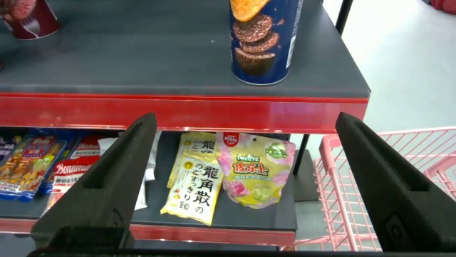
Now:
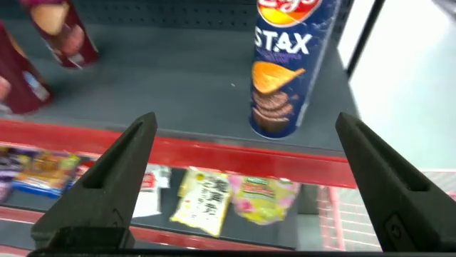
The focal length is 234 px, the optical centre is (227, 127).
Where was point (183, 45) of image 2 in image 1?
[155, 11]
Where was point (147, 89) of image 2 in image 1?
[115, 51]
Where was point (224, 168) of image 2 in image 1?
[208, 124]
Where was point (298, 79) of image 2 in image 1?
out of view
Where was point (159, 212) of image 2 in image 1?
[145, 205]
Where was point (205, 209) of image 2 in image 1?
[196, 197]
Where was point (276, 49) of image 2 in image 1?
out of view
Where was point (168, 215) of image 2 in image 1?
[158, 207]
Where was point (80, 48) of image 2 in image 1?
[35, 12]
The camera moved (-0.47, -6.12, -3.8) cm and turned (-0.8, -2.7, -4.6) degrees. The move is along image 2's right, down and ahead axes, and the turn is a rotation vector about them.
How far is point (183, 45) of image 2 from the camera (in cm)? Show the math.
Match in image 1: (155, 11)
Lens distortion: small
Without the rotation = (155, 11) rotated by (0.8, 2.7, 4.6) degrees = (176, 3)
Shift in y = 3 − 45 = -42 px
Pixels from centre = 3 − 127 = -124 px
Depth = (focal length × move down − pixels from centre × move ahead) / shift = (234 × (-6.12) − (-124) × (-3.8)) / (-42) = (-1432.08 − 471.2) / (-42) = -1903.28 / (-42) = 45.3 cm
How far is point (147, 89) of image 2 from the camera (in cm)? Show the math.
Match in image 1: (115, 51)
Lens distortion: small
Without the rotation = (115, 51) rotated by (0.8, 2.7, 4.6) degrees = (134, 41)
Shift in y = 41 − 89 = -48 px
Pixels from centre = 41 − 127 = -86 px
Depth = (focal length × move down − pixels from centre × move ahead) / shift = (234 × (-6.12) − (-86) × (-3.8)) / (-48) = (-1432.08 − 326.8) / (-48) = -1758.88 / (-48) = 36.6 cm
